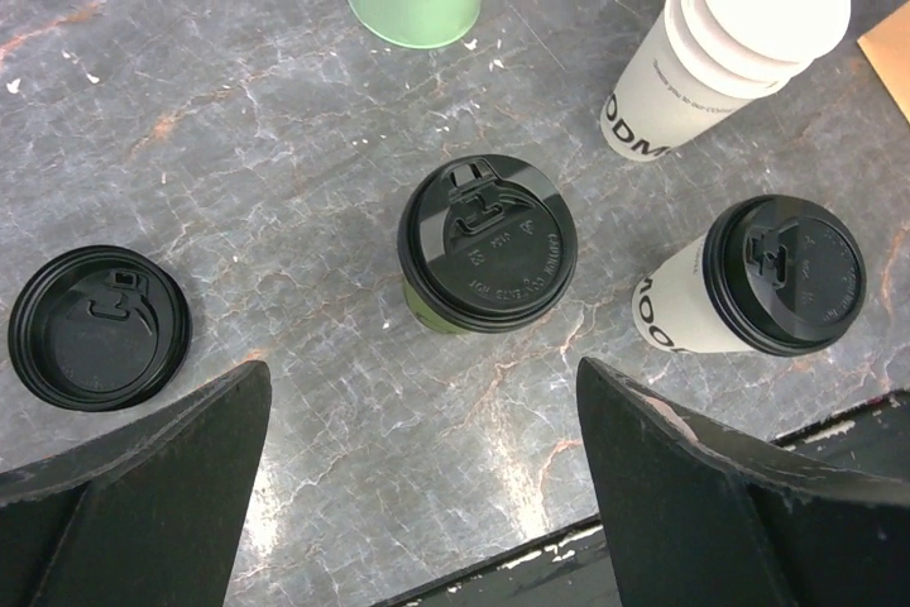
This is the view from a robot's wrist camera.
[INFO] the black lid near column 101, row 321 width (real): 9.5 centimetres
[INFO] camera depth of the black lid near column 101, row 321: 31.1 centimetres
[INFO] the white paper coffee cup near column 760, row 290 depth estimate: 27.3 centimetres
[INFO] true distance the black lid near column 101, row 321 to the white paper coffee cup near column 760, row 290: 35.7 centimetres
